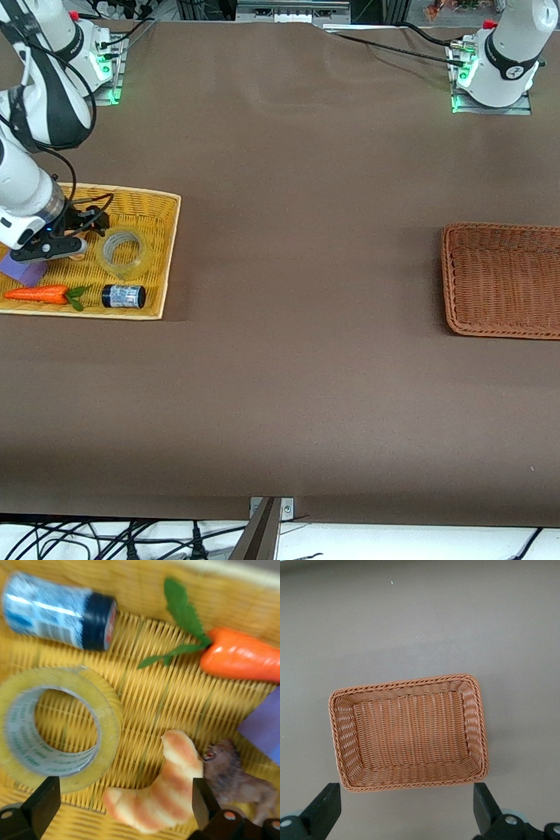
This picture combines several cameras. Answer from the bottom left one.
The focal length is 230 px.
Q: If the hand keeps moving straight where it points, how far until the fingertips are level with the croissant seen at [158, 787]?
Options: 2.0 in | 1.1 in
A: 2.0 in
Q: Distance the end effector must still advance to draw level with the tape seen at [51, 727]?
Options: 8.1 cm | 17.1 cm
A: 8.1 cm
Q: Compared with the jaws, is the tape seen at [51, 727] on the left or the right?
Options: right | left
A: left
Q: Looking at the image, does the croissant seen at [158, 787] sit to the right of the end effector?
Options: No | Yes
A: Yes
